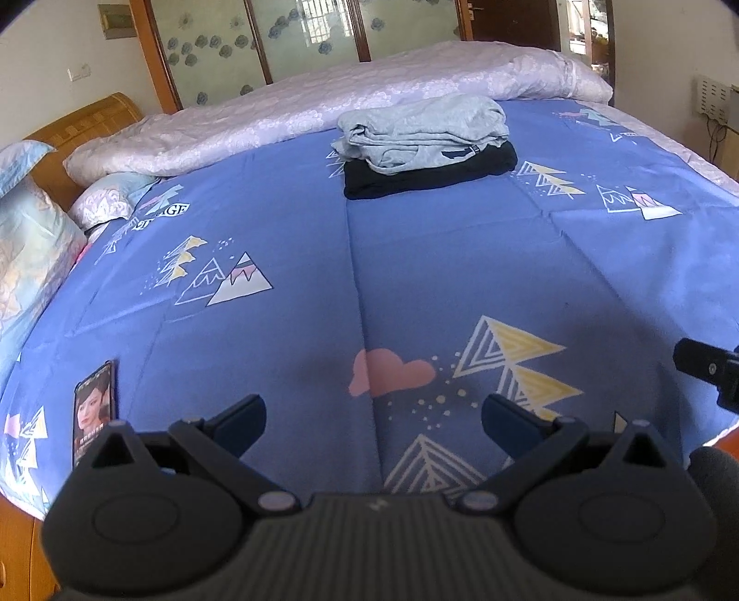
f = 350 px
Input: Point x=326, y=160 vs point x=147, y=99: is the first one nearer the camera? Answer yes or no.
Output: Yes
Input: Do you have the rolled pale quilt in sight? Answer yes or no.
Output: Yes
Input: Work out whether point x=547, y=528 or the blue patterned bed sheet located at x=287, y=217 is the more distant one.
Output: The blue patterned bed sheet located at x=287, y=217
